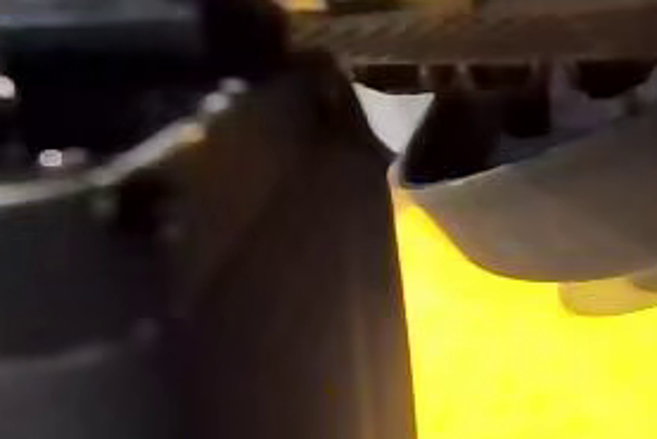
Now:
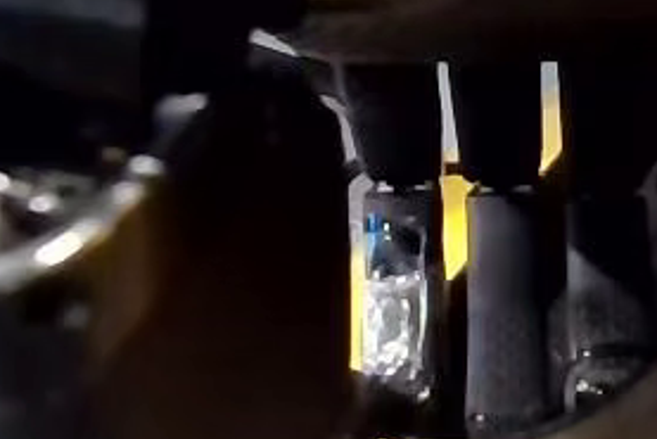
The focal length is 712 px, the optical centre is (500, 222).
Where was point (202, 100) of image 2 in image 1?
on the gripper
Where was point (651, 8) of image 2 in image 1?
on the gripper
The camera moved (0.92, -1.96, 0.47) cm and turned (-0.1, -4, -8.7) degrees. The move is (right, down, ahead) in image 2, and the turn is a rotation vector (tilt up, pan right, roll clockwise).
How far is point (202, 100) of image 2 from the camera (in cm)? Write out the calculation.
Same point in image 1: it moves with the camera, so can't triangulate
Depth ~ 5.5 cm
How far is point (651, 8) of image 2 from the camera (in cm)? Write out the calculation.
Same point in image 1: it moves with the camera, so can't triangulate
Depth ~ 7.0 cm
